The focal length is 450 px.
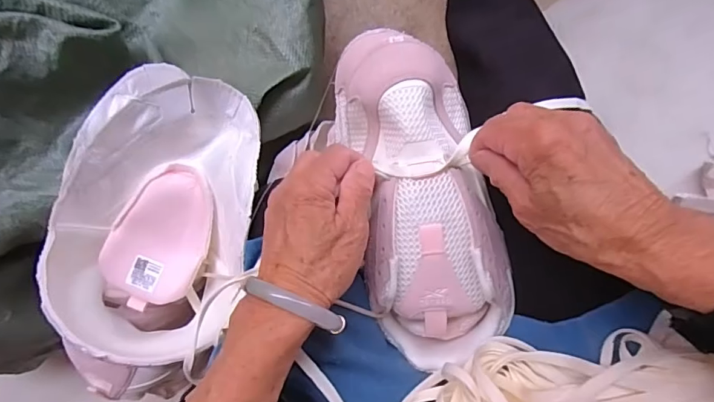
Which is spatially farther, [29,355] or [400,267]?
[29,355]

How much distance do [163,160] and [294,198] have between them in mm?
167

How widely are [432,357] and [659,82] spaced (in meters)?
0.534

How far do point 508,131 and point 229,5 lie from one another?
44.7 centimetres

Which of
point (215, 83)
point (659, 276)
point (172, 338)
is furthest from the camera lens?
point (172, 338)

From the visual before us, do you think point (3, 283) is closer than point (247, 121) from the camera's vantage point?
No

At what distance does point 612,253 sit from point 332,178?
0.160 metres

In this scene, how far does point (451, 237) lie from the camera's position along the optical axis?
1.012ft

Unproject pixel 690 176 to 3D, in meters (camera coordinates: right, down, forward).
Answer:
(0.446, -0.033, 0.604)

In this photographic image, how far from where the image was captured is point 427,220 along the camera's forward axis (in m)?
0.308

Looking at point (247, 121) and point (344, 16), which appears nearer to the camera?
point (247, 121)

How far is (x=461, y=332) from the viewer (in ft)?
1.137

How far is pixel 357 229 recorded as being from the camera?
271mm

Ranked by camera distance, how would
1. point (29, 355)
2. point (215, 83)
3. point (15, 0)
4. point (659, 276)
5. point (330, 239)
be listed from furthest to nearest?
point (29, 355) > point (15, 0) > point (215, 83) > point (330, 239) > point (659, 276)

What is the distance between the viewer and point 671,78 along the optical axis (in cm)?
61.9

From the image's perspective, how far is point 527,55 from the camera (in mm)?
399

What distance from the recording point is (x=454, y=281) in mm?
313

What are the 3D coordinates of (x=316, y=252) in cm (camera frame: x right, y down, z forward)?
(-2.3, 2.9, 25.8)

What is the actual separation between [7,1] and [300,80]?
0.329 meters

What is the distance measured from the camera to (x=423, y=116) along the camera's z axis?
30.8cm

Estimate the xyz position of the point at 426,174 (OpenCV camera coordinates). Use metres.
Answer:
(0.048, -0.018, 0.308)

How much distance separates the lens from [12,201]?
0.508 metres

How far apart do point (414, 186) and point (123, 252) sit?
0.258 metres
